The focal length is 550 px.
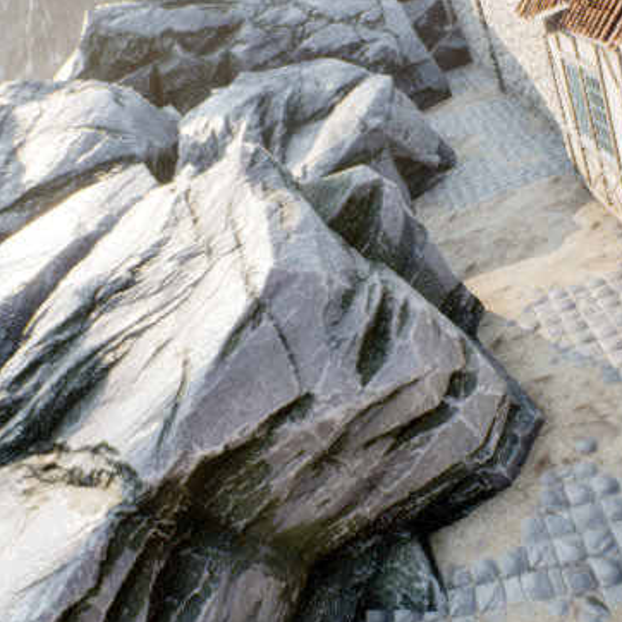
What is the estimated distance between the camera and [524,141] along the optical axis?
11.9 meters

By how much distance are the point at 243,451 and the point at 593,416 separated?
372 centimetres

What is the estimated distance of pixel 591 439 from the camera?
18.3 ft

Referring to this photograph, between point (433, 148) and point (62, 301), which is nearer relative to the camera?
point (62, 301)

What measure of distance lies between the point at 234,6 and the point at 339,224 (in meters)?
16.0

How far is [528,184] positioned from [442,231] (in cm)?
192

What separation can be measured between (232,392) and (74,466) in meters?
1.84

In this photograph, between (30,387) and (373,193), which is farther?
(373,193)

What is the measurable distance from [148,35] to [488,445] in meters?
18.2

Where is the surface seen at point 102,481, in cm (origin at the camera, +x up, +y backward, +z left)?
(-137, -474, 170)

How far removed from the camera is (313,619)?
5.11 metres

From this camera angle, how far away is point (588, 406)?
590cm

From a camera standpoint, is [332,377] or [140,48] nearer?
[332,377]

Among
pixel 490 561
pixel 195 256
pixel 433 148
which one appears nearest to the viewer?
pixel 490 561

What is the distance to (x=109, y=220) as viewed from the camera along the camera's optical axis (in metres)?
8.79

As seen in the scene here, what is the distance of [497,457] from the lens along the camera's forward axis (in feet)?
18.3

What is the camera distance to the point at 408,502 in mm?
5367

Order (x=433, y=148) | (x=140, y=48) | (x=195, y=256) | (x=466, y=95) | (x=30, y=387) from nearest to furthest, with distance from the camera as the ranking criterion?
(x=195, y=256)
(x=30, y=387)
(x=433, y=148)
(x=466, y=95)
(x=140, y=48)

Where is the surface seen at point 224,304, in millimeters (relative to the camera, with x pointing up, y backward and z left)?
(78, -4936, 763)

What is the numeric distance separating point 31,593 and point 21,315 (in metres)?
4.59

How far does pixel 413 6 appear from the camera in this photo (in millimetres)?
20083

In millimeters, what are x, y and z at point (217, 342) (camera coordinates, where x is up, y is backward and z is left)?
(-237, -4583, 759)

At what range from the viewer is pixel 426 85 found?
16.9 meters
